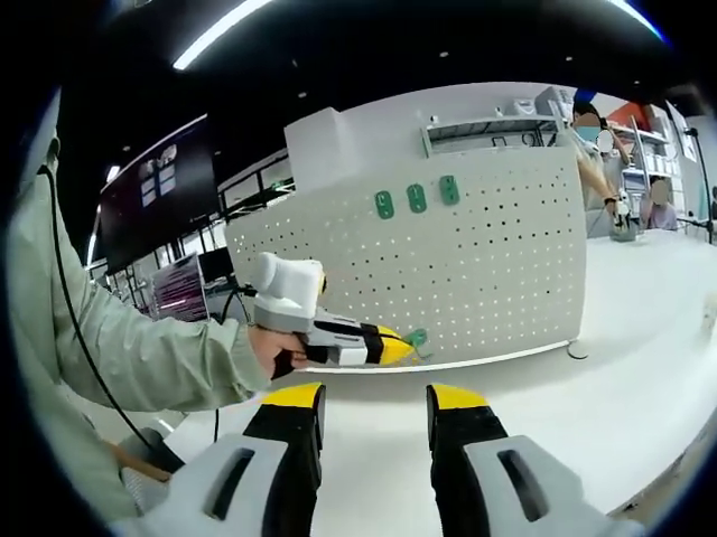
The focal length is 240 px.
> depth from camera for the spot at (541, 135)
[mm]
2061
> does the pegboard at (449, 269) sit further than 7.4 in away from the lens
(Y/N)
Y
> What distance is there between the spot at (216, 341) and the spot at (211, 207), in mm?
518
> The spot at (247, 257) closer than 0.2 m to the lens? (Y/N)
N
